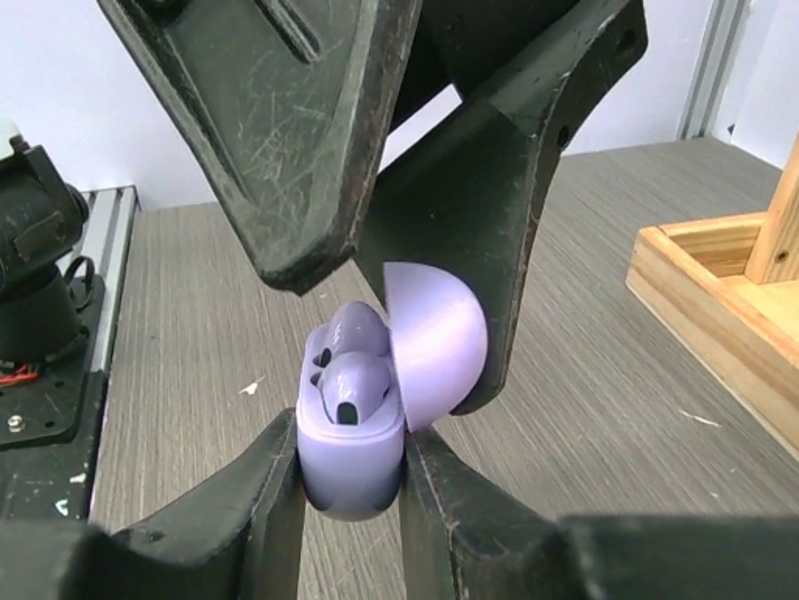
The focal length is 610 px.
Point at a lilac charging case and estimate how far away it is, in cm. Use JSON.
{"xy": [433, 356], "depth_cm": 11.0}
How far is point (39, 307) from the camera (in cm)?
41.1
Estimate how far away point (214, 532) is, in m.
0.07
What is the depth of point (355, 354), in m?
0.12
